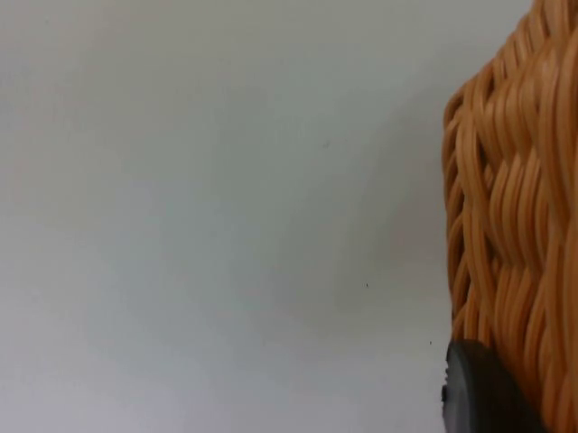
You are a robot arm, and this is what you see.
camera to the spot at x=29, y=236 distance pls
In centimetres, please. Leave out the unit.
22.5
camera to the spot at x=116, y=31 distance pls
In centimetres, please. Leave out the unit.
24.8
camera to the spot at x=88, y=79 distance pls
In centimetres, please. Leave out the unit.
24.1
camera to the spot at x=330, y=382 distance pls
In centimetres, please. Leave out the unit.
28.7
